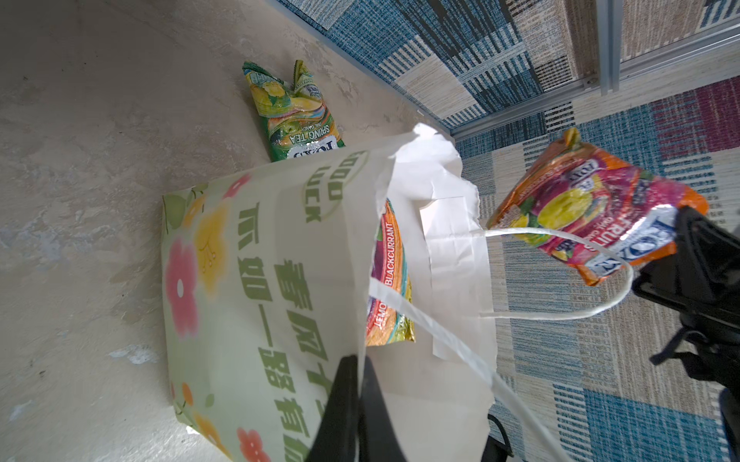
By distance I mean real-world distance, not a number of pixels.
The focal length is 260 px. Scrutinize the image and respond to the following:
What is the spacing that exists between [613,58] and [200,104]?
2.464 ft

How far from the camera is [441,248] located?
0.828 ft

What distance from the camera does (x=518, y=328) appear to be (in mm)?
735

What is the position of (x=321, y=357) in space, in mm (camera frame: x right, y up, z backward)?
(-12, -45, -92)

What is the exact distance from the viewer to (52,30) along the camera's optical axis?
0.229 metres

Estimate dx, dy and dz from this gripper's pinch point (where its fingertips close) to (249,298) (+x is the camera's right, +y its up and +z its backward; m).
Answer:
(-0.049, 0.018, -0.027)

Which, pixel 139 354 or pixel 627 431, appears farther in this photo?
pixel 627 431

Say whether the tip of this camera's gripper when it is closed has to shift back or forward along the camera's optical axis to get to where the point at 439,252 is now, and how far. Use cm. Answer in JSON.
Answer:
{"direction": "forward", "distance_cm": 15.9}

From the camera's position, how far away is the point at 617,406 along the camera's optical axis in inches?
23.14

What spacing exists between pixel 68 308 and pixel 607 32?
0.822 metres

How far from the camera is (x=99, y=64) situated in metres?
0.250

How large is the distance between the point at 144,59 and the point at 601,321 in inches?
37.80

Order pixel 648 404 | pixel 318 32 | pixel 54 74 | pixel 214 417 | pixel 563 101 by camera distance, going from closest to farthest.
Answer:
pixel 214 417
pixel 54 74
pixel 318 32
pixel 648 404
pixel 563 101

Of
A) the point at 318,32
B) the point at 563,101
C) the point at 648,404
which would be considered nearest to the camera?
the point at 318,32

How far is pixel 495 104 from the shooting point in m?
0.755

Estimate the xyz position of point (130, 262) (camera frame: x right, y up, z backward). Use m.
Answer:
(-0.217, -0.035, -0.249)

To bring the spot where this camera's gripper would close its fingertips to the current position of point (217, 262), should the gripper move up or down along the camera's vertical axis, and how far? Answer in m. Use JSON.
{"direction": "up", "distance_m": 0.031}

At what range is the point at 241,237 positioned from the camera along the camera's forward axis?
0.127m

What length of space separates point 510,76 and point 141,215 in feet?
2.603

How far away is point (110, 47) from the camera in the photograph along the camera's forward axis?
0.843ft

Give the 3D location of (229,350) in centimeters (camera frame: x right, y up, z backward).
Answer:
(-6.7, -6.3, -13.8)

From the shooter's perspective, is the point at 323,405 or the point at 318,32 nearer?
the point at 323,405

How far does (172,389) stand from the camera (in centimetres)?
24.5

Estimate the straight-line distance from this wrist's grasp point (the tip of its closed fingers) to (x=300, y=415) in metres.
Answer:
0.033

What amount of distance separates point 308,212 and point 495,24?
61.9cm

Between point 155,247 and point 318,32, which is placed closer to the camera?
point 155,247

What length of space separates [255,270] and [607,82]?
83.6 cm
